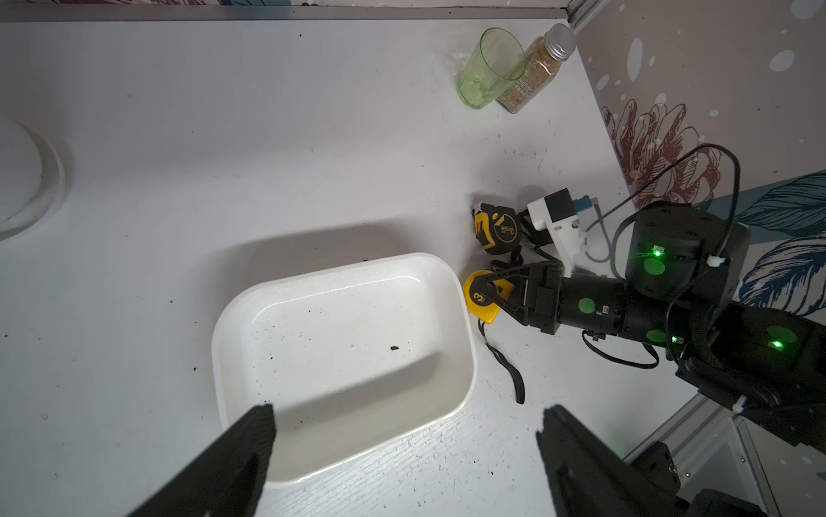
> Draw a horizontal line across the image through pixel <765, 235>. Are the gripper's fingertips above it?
No.
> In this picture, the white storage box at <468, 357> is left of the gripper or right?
Right.
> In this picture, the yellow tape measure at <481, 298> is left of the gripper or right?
Right.
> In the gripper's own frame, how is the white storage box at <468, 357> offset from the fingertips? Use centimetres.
6.7 cm right, then 15.7 cm down, then 17.8 cm forward.
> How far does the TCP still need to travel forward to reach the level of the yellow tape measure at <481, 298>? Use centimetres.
24.6 cm.
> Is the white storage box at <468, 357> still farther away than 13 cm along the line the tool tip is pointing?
Yes.
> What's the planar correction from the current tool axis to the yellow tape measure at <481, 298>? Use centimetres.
9.4 cm right, then 13.0 cm down.
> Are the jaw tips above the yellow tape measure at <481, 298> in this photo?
No.
